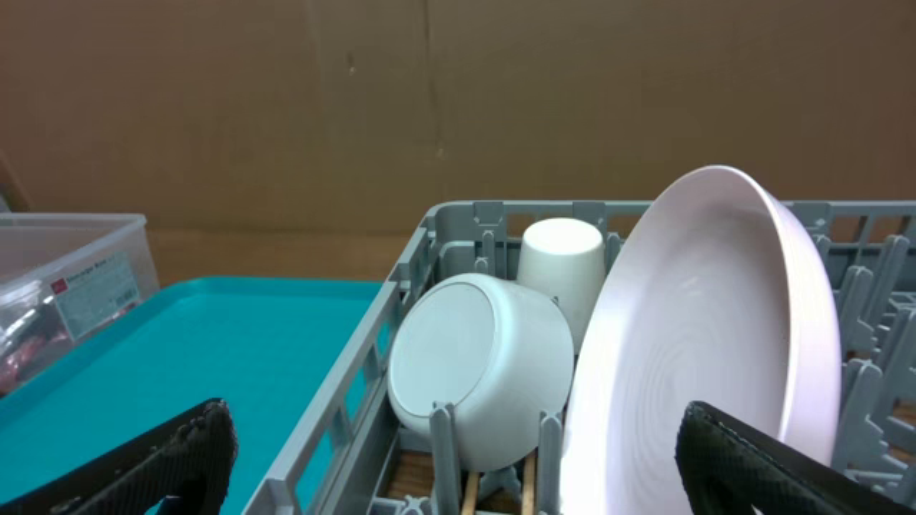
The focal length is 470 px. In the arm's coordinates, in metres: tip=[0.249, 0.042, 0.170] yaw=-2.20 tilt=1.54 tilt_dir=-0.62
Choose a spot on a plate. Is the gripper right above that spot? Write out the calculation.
Plate: at (702, 359)
Where the gripper would land: below the picture
Gap right in the picture ≈ 0.108 m
Gap up in the picture ≈ 0.100 m
Picture right, in the arm's axes = (cos(yaw), sin(yaw)) = (cos(-2.20), sin(-2.20)) = (-0.589, -0.808)
Picture up, in the arm's axes = (-sin(yaw), cos(yaw)) = (0.808, -0.589)
Move = gap right · picture right + gap up · picture up = 0.108 · (-0.589, -0.808) + 0.100 · (0.808, -0.589) = (0.017, -0.146) m
Target = tip + move = (0.249, 0.042) + (0.017, -0.146) = (0.266, -0.104) m
Length of the move = √(0.017² + (-0.146)²) = 0.147 m
Lined up (within 0.02 m)? 0.147 ≥ 0.02, so no
